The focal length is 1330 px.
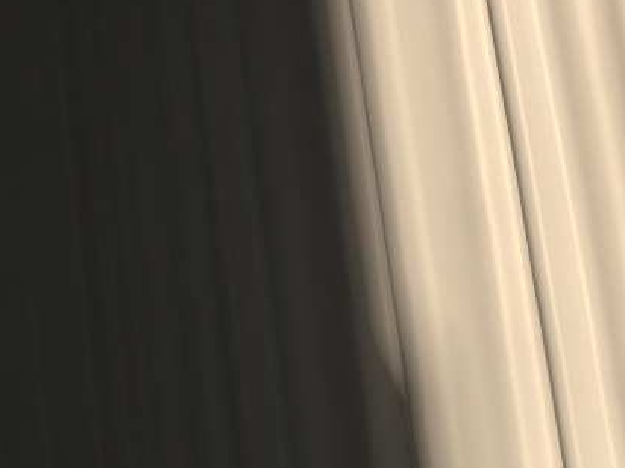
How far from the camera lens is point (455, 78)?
5078 millimetres

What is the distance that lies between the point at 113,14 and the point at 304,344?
1875 millimetres

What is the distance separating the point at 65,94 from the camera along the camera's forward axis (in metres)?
6.20

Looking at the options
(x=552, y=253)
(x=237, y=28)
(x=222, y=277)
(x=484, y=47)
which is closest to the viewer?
(x=552, y=253)

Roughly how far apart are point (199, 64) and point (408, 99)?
1030 millimetres

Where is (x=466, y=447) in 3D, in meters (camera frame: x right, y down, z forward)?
(0.55, 0.76, 4.74)

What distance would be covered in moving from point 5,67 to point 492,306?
2.92m

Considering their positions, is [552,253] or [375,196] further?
[375,196]

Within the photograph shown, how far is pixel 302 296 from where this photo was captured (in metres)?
5.26

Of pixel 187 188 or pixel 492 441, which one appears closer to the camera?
pixel 492 441

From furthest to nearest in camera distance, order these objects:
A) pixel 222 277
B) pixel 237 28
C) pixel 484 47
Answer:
pixel 237 28 > pixel 222 277 > pixel 484 47

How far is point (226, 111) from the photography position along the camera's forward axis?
5.73 m

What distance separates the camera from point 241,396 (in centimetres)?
529

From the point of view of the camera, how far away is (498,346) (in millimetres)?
4731

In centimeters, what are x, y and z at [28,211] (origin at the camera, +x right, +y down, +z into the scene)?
(-130, -9, 625)

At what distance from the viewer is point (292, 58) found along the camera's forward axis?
5.58 m

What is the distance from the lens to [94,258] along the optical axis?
5985 millimetres

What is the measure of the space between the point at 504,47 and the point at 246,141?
1.27 metres

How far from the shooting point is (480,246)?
192 inches

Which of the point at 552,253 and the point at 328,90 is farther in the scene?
the point at 328,90

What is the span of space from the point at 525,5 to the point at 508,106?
404mm

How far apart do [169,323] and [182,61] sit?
113 centimetres

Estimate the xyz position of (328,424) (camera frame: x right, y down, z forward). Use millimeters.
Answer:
(60, 728, 5085)
